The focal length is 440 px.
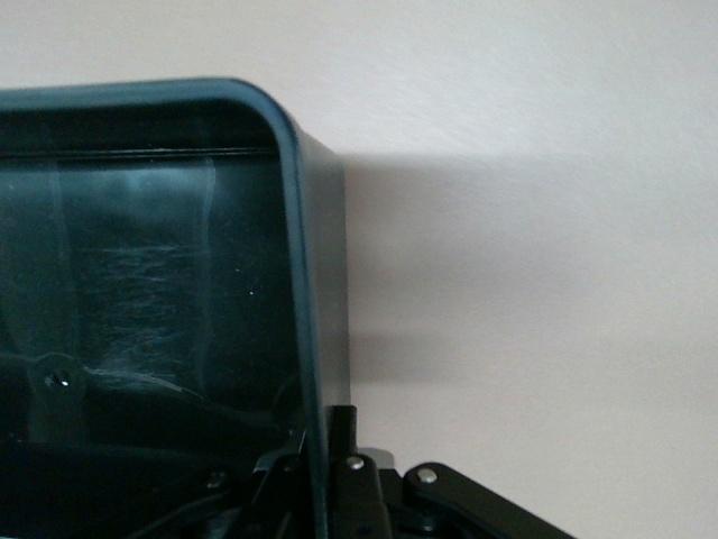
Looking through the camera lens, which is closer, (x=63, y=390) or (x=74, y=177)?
(x=74, y=177)

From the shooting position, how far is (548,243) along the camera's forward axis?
212 millimetres

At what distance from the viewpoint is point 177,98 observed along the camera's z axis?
8.8 centimetres

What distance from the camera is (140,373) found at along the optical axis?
22.5cm

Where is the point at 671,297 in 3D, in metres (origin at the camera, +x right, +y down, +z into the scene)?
(0.155, 0.013, 0.215)

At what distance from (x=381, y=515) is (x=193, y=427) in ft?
0.566

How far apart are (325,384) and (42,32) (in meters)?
0.215

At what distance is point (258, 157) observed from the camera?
192 millimetres

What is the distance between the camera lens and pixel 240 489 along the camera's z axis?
0.112 metres

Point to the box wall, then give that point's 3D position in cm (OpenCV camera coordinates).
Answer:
(302, 281), at (-1.3, 0.2, 9.6)

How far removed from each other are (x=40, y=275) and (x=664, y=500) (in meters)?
0.357

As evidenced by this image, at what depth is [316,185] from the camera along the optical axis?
106 millimetres

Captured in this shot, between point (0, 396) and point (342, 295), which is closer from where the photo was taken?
point (342, 295)

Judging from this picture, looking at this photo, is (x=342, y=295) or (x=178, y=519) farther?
(x=342, y=295)

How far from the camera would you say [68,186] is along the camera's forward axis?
0.201m

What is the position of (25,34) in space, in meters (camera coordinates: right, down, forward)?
(-0.156, -0.110, 0.200)

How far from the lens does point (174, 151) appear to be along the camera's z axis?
0.190 metres

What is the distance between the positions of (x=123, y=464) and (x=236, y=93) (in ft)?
0.749
